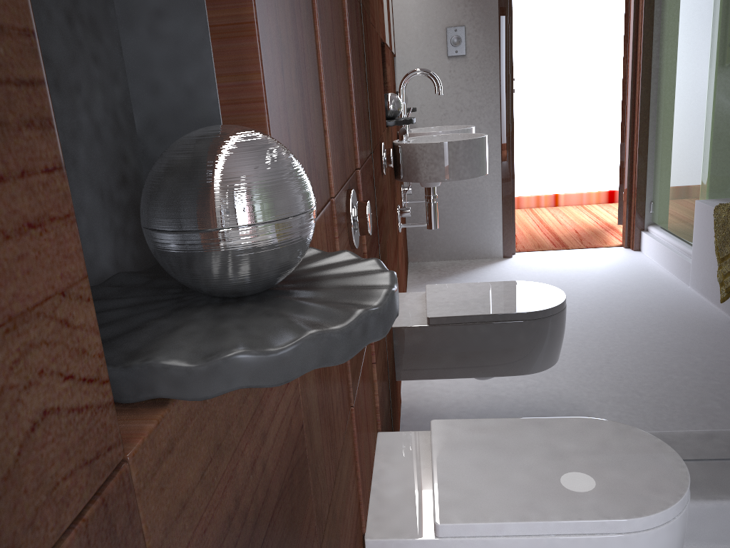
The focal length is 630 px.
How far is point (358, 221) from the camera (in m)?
1.013
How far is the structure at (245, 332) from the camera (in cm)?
40.1
